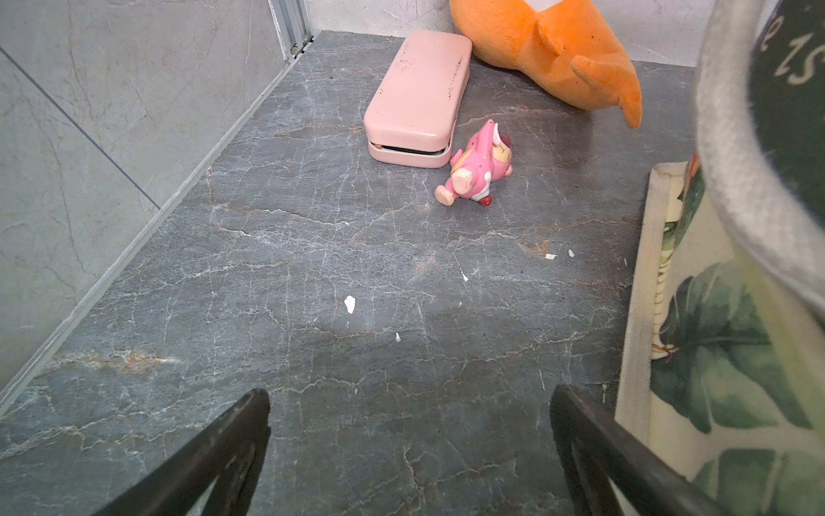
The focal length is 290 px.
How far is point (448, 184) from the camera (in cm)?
20.1
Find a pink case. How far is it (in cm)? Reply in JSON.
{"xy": [410, 113], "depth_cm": 21.6}
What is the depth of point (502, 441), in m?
0.13
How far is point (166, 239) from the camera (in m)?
0.20
